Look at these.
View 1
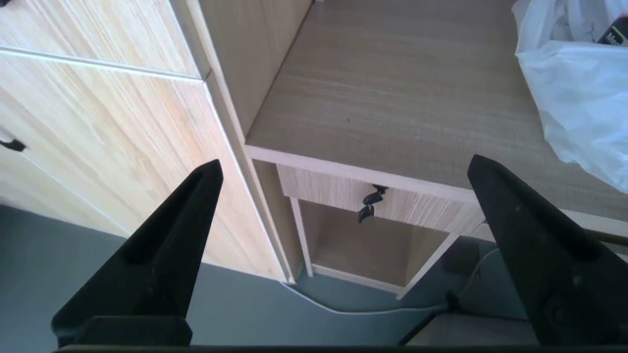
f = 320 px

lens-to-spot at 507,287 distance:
98.5 cm.
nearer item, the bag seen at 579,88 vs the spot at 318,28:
The bag seen at 579,88.
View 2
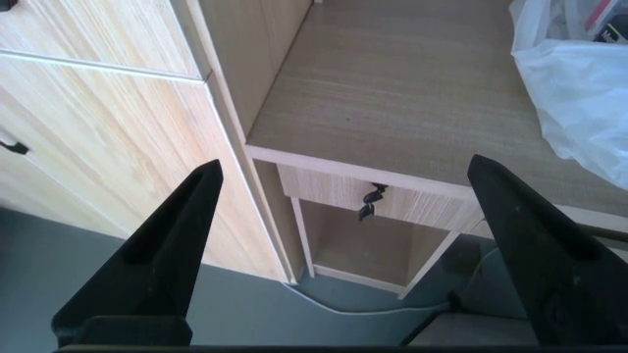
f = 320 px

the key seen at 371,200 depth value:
42.8 cm.
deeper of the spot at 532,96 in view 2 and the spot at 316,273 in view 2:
The spot at 316,273 in view 2.
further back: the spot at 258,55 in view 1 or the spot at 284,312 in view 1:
The spot at 284,312 in view 1.
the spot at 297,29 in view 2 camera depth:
52.4 cm.
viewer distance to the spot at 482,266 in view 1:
101.7 cm.
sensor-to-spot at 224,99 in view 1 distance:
34.4 cm.
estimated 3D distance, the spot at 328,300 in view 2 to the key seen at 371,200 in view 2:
65.3 cm.
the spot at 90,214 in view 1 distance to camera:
79.7 cm.
